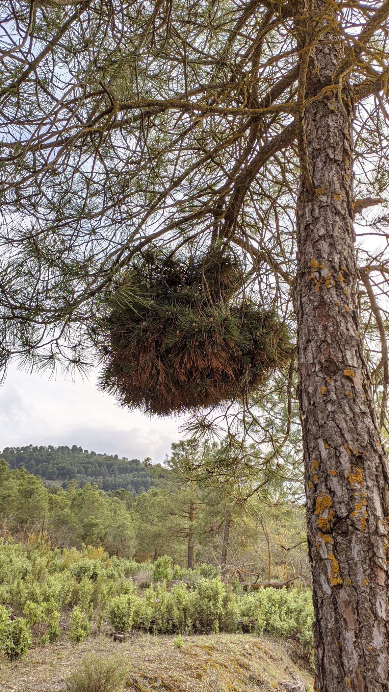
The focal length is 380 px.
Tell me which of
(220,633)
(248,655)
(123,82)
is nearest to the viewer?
(123,82)

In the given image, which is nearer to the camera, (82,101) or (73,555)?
(82,101)

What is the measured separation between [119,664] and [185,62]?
3370mm

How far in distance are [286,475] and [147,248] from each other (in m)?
1.65

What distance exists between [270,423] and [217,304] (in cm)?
130

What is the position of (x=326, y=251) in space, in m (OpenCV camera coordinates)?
(0.44, -0.31, 1.25)

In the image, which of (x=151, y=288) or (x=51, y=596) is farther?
(x=51, y=596)

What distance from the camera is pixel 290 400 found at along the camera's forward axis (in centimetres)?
223

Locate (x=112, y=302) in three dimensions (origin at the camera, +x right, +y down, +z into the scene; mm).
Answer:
(-355, -187, 1625)

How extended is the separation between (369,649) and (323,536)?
0.23m

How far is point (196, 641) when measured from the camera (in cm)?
346

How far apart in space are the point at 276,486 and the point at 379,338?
121 cm

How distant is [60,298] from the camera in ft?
5.95

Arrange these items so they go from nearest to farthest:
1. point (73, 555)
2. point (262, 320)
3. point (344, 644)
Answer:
point (344, 644) → point (262, 320) → point (73, 555)

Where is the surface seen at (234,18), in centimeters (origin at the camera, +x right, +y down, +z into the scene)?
(23, -186, 214)

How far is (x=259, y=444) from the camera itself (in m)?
2.40

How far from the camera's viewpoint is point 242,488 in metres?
2.44

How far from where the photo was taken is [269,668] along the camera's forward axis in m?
3.19

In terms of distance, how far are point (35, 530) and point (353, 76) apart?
42.1ft

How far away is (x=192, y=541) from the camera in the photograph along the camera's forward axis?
403 inches

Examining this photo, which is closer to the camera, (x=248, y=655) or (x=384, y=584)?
(x=384, y=584)

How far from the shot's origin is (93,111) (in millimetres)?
1471

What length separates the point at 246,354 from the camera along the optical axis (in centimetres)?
191
